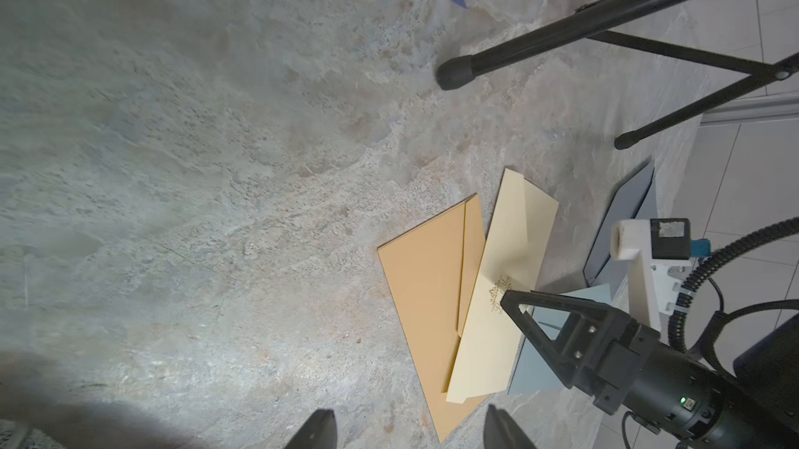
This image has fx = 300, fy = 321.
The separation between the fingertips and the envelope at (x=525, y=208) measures 26.5 centimetres.
